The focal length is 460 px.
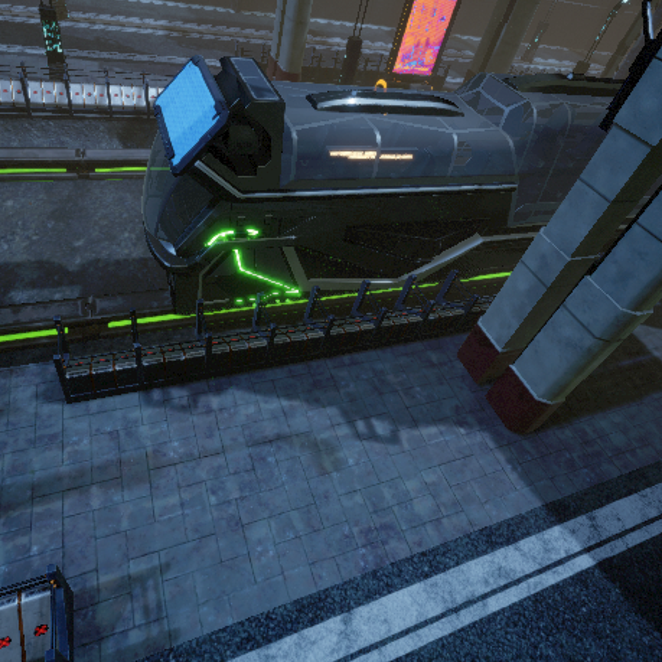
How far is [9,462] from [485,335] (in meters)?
8.90

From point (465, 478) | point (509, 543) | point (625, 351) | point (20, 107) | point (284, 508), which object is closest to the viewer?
point (284, 508)

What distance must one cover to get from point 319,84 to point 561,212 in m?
16.4

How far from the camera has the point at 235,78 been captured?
7430 millimetres

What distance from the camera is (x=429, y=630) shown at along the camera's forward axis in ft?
23.6

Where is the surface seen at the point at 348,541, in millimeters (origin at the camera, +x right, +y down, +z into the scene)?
(249, 3307, 7712)

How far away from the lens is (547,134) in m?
10.5

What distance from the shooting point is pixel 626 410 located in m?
11.1

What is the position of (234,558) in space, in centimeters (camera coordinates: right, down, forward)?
(-146, 335, 715)

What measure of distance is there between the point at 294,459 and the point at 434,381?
12.0 ft

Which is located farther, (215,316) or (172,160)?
(215,316)

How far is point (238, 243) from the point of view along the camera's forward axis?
27.7ft

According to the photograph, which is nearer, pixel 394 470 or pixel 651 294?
pixel 651 294

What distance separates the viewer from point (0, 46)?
16320 millimetres

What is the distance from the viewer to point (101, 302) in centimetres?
1005

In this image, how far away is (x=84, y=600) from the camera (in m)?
6.37

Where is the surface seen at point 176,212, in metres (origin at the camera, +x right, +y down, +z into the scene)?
(-3.05, -2.35, 8.76)

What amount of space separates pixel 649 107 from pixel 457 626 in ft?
25.8

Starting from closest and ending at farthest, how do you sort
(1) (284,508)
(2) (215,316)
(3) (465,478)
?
1. (1) (284,508)
2. (3) (465,478)
3. (2) (215,316)

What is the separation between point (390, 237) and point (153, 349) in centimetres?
547

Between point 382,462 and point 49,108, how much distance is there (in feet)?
48.3

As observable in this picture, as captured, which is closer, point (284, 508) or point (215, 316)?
point (284, 508)

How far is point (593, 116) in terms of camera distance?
2520 centimetres
